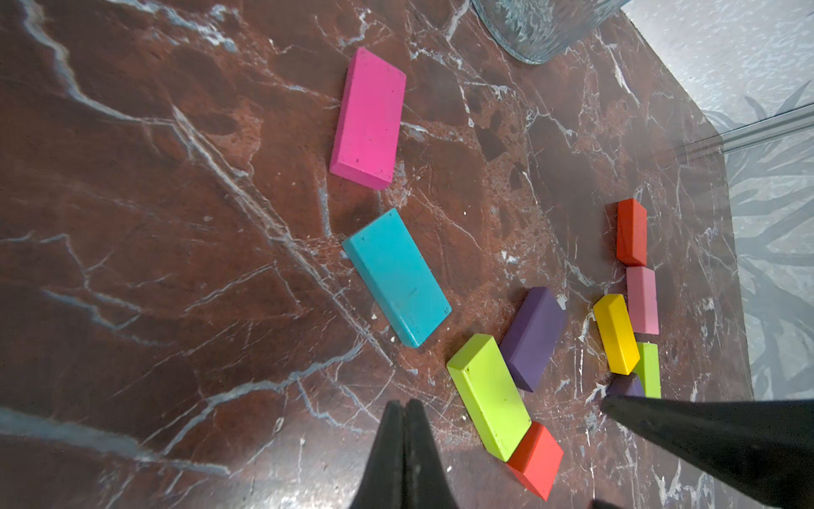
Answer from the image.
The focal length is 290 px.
Prompt: What length does the teal block at <383, 251> have? Reply in plain English.
Response: Estimated 0.059 m.

Prompt: Can you estimate how wide the magenta block at <363, 158> actually is? Reply in plain English.
Response: Close to 0.031 m.

Prompt: With the gripper opened to 0.02 m, will the teal block at <383, 251> fit between the fingers? Write 1 for yes and 0 for no.
Response: 0

Prompt: real length of the magenta block at <363, 158>? Reply in plain English.
Response: Approximately 0.062 m.

